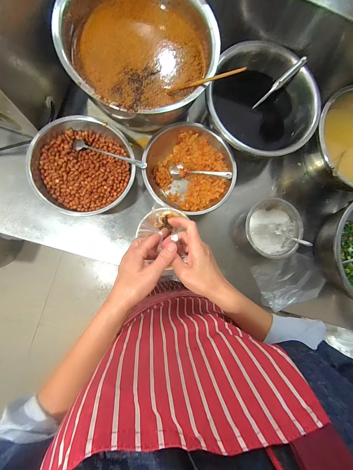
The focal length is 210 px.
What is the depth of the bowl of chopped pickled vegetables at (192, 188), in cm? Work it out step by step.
Edge pixels: (142, 170), (237, 170)
Real size ≈ 23.2 cm
Size in pixels = 237 − 142 = 95 px
Distance from the camera = focal length × real size / size in pixels = 210 × 23.2 / 95 = 51.3 cm
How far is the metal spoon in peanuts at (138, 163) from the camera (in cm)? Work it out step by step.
Edge pixels: (73, 144), (147, 164)
Real size ≈ 17.4 cm
Size in pixels = √((147 − 73)² + (164 − 144)²) = 77 px
Distance from the camera = focal length × real size / size in pixels = 210 × 17.4 / 77 = 47.5 cm
